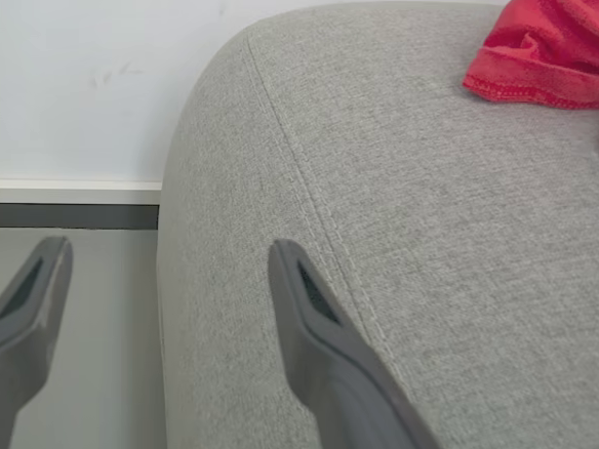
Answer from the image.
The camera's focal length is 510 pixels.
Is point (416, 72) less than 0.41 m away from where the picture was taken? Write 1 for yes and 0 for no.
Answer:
1
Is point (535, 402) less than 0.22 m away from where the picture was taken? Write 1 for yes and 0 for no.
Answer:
1
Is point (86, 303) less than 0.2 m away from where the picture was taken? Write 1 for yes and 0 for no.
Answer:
0
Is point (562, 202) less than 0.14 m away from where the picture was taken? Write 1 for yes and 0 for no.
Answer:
0
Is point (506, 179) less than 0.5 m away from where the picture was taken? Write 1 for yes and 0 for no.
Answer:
1
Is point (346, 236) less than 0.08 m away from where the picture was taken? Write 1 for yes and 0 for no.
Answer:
0
